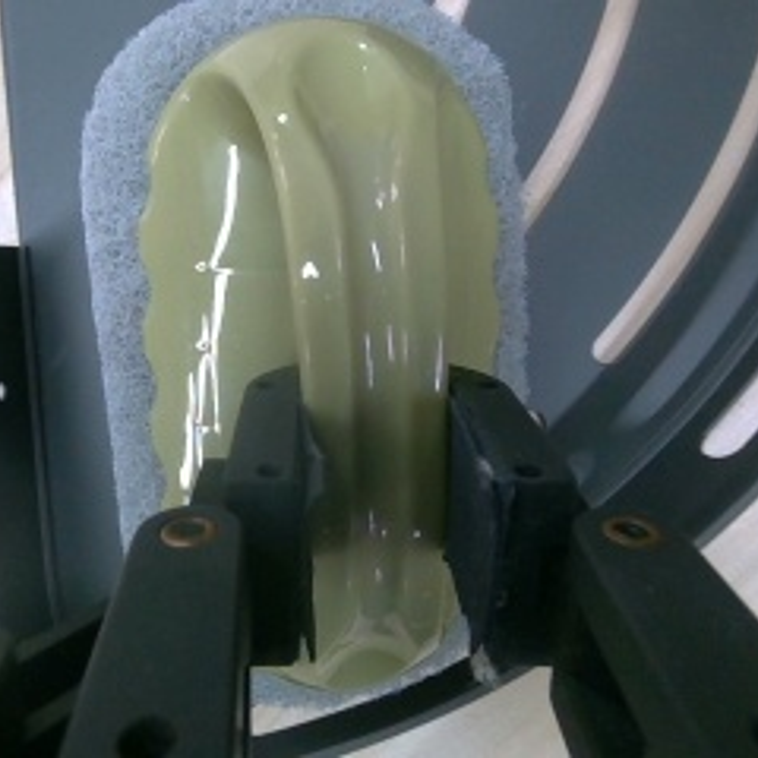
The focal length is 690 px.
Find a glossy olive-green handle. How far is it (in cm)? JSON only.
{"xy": [317, 228], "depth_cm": 8.8}
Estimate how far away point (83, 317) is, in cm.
17.0
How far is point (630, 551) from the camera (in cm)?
6.8
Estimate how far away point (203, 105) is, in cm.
9.6
